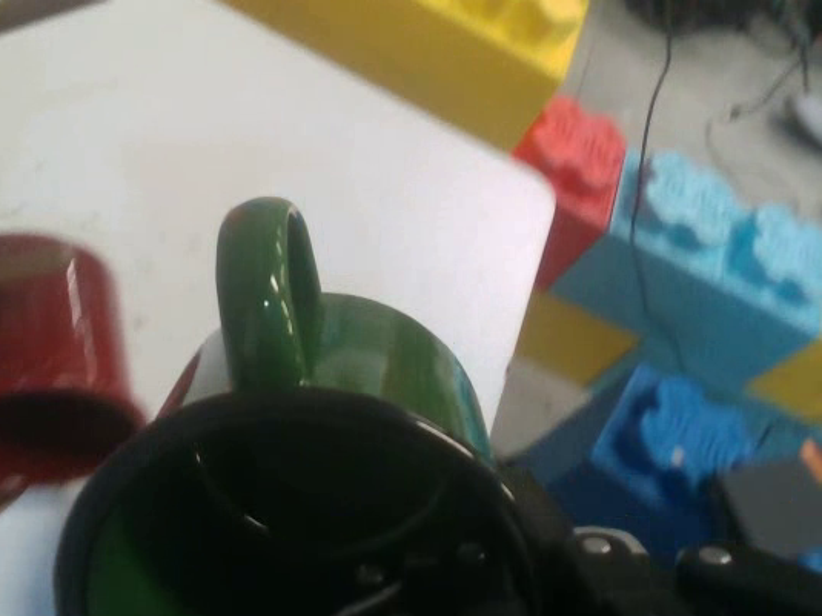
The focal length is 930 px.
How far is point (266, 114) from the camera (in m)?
0.678
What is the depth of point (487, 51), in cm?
99.7
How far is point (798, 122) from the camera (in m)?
2.082
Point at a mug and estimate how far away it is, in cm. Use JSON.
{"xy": [31, 406], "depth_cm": 47.5}
